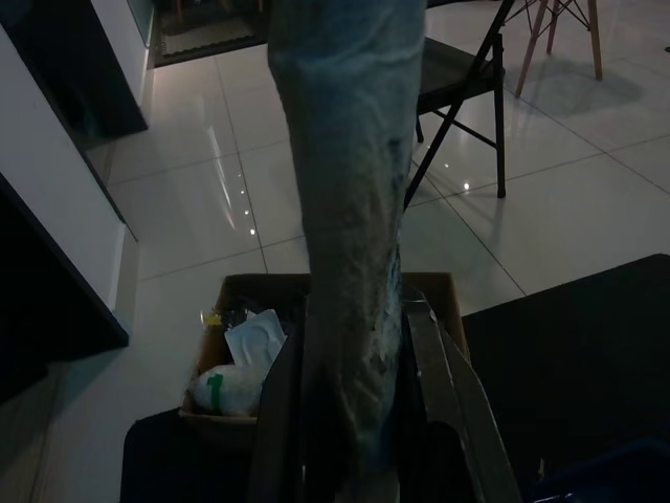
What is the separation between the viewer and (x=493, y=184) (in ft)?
3.80

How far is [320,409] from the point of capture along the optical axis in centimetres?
6.5

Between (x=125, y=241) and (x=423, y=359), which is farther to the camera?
(x=125, y=241)

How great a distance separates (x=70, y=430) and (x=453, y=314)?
0.74 m

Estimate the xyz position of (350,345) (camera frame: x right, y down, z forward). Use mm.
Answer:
(3, 14, 62)

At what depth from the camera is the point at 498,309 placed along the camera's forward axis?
0.86 meters

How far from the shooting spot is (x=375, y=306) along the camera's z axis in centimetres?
6.2

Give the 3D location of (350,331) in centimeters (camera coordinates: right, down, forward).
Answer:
(0.3, 1.2, 6.2)

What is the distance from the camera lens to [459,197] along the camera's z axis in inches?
44.70

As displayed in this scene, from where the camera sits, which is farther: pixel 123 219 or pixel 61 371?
pixel 123 219

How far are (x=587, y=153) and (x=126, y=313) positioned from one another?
133.9 cm

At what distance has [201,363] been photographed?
649mm

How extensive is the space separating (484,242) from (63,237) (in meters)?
0.91

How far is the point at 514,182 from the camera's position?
1.16 m

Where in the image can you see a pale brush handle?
(351, 210)

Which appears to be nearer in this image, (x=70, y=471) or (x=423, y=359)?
(x=423, y=359)

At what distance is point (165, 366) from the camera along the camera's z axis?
84.3 centimetres

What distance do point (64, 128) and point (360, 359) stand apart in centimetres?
107.5
